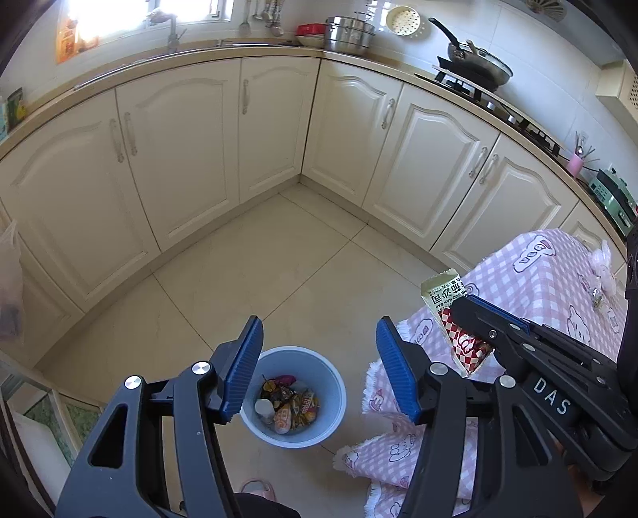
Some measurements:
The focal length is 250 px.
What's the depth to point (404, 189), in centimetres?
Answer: roughly 101.0 centimetres
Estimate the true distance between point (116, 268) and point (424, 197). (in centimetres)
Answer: roughly 126.0 centimetres
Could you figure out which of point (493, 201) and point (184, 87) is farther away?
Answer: point (493, 201)
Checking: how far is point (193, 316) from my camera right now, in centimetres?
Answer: roughly 80.0 centimetres
